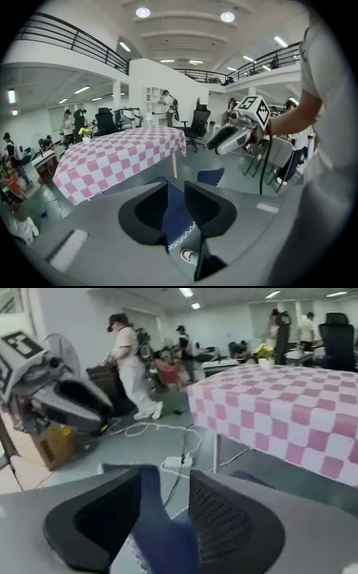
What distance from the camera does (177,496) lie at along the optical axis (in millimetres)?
1147

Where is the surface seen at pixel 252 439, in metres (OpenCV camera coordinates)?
(0.311, 0.044, 0.670)

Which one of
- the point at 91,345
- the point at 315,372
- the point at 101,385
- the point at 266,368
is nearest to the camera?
the point at 315,372

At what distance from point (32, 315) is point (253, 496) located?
3.078 meters

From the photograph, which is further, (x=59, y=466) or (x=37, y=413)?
(x=59, y=466)

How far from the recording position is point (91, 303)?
222.0cm

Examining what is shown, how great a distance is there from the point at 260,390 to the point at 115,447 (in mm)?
1597

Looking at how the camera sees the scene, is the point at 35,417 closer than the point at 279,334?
Yes

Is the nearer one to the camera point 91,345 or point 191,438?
point 191,438

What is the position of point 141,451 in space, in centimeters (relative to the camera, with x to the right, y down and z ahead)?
(-38.7, 21.6, 165.4)

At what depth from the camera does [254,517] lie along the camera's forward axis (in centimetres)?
6.4

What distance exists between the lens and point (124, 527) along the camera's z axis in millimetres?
96

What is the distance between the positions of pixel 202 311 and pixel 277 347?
18.384 feet

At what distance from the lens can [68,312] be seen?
5.983ft

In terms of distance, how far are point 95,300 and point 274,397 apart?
3.630 metres

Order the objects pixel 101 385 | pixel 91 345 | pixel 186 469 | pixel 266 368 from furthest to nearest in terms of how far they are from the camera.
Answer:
pixel 91 345 → pixel 101 385 → pixel 186 469 → pixel 266 368

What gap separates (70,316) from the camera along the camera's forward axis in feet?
6.165

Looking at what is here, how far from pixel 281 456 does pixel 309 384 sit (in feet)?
1.086

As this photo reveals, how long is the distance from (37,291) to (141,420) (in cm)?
250.9

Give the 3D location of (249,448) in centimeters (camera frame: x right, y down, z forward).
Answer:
(64.0, 17.1, 145.3)

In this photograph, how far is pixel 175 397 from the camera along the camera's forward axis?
3020mm

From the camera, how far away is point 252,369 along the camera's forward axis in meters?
0.916

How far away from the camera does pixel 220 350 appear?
6267 millimetres
